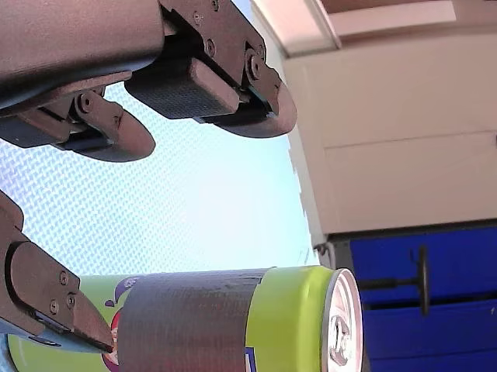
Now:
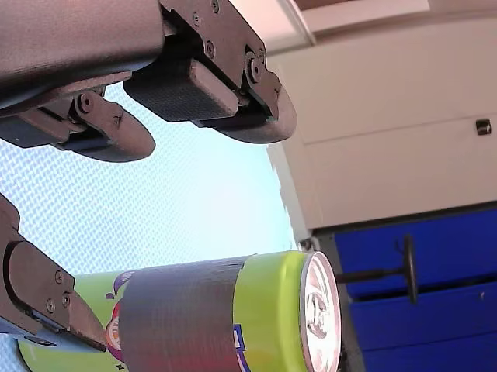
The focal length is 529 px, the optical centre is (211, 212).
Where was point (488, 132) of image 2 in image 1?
out of view
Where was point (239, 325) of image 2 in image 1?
[252, 349]
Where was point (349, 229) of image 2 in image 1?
[365, 237]
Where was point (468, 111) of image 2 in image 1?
[488, 124]
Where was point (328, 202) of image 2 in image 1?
[346, 208]
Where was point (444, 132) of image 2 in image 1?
[465, 144]
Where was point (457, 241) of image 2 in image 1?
[472, 255]
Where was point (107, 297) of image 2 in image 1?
[107, 304]
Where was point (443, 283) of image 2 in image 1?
[454, 296]
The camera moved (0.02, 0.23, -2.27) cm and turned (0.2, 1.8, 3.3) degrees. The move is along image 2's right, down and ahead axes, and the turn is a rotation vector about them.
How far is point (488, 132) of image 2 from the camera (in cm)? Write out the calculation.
Same point in image 1: out of view, so can't triangulate
Estimated depth ~ 210.2 cm
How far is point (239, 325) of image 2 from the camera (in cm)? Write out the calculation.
Same point in image 1: (252, 349)
Lens distortion: too large to triangulate
Estimated depth ~ 17.8 cm
